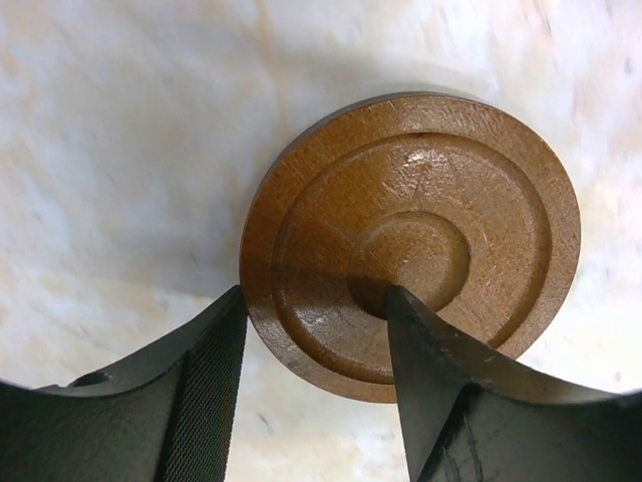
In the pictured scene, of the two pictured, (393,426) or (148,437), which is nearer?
(148,437)

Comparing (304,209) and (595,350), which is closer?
(304,209)

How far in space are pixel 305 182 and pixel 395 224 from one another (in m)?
0.031

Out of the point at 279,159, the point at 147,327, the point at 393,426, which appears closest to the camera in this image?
the point at 279,159

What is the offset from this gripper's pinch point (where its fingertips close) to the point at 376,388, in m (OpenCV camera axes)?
(0.022, 0.036, 0.013)

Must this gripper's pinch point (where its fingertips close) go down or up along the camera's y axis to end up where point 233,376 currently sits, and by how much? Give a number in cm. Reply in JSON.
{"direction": "down", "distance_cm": 1.8}

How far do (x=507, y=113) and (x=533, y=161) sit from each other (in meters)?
0.017

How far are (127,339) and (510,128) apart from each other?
147 mm

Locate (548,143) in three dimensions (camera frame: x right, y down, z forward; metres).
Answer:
(0.071, -0.031, 0.135)

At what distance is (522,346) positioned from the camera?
157 mm

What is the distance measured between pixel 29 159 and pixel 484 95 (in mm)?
138

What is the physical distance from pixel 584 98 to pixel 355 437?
15.1 centimetres

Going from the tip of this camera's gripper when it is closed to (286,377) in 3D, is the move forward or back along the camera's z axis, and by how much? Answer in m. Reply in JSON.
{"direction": "forward", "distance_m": 0.019}

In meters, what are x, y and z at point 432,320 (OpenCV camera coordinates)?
(0.028, 0.020, 0.109)

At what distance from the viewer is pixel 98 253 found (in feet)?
0.471

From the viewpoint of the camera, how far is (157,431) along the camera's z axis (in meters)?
0.064

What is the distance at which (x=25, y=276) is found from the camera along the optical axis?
5.74 inches

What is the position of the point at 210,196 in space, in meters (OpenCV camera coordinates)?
(-0.035, -0.014, 0.137)

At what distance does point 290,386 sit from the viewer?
17.0 centimetres

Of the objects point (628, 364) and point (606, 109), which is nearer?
point (606, 109)

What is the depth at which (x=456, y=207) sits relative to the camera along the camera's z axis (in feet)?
0.441

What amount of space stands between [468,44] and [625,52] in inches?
1.83

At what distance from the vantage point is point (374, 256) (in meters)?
0.140

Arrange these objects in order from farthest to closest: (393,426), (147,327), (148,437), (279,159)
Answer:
(393,426)
(147,327)
(279,159)
(148,437)

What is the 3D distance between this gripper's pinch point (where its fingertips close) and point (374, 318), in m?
0.021

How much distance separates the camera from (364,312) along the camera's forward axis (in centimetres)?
14.8

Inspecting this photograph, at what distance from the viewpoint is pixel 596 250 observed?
5.97 inches
